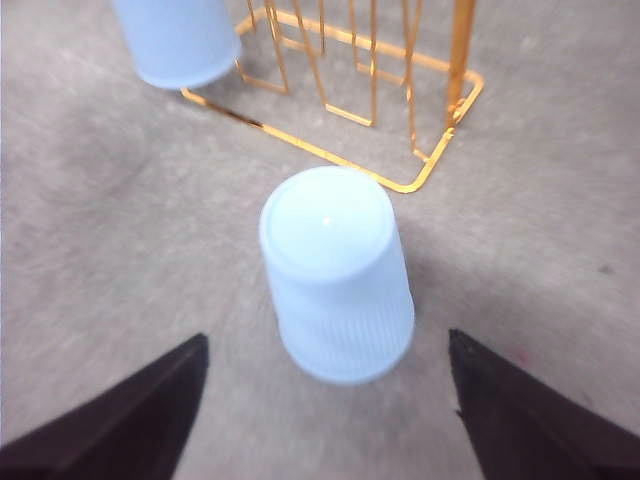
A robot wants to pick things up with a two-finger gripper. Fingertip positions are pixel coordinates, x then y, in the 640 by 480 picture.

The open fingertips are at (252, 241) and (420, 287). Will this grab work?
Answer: Yes

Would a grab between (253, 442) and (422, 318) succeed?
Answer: No

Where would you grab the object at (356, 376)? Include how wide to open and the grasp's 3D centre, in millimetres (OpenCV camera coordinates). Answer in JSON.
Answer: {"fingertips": [[251, 288], [421, 255]], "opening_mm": 79, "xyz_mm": [3, 15, 207]}

